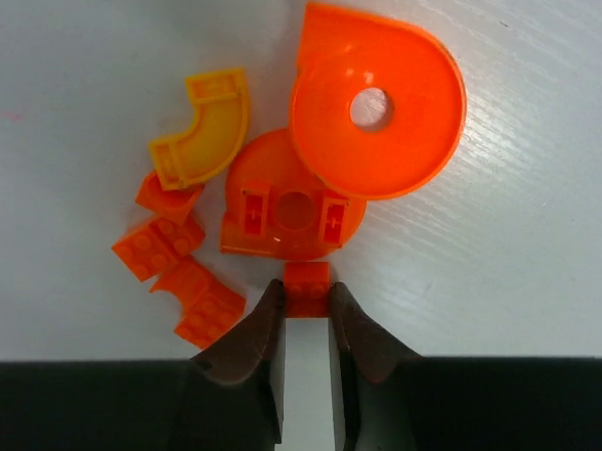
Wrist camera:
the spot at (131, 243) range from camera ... 133 mm.
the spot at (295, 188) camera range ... 124 mm.
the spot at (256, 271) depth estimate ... 149 mm.
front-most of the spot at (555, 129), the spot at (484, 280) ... The spot at (555, 129).
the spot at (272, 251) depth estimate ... 136 mm.
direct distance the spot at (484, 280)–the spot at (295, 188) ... 83 mm.
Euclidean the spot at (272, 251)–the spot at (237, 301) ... 27 mm.
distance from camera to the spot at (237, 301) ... 149 mm.
